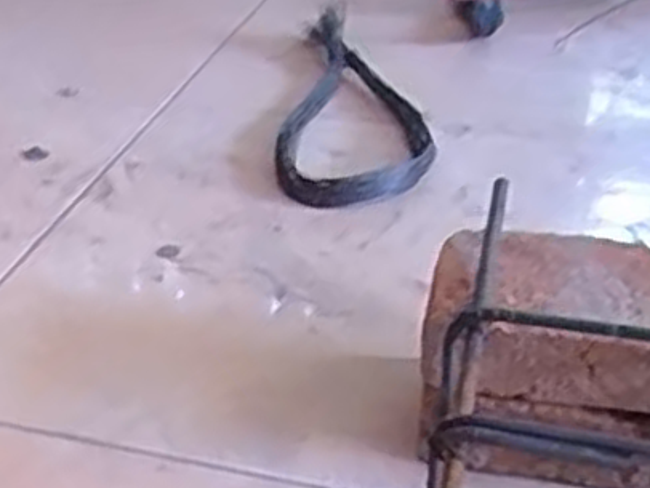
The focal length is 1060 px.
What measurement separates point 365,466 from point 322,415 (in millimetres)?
56

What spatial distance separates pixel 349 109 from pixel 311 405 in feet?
1.41

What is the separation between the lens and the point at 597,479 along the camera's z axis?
0.59 metres

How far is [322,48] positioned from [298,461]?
24.62 inches

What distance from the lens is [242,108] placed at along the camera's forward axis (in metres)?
1.02

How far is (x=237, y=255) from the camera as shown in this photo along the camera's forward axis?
31.32 inches

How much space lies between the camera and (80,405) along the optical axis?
640 mm

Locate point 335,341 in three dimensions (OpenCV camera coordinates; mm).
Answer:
(7, 66, 715)

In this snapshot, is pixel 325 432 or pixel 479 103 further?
pixel 479 103

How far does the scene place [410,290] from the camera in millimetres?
763

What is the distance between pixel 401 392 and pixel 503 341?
4.78 inches

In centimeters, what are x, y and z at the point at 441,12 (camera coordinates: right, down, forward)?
(13.2, -27.0, 129.1)

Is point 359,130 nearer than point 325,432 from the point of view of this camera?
No

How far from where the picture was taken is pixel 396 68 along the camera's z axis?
1241 millimetres

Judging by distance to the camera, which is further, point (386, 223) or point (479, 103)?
point (479, 103)

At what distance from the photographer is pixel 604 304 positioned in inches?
22.37

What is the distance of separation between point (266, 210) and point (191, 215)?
60 mm

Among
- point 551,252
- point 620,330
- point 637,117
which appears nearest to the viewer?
point 620,330

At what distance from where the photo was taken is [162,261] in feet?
2.61

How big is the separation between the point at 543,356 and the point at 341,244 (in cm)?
28.0

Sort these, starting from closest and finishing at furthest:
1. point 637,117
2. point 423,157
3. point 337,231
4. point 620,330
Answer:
point 620,330 < point 337,231 < point 423,157 < point 637,117

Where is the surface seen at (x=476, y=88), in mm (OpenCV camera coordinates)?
(156, -162, 1160)

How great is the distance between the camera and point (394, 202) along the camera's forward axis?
2.871 feet
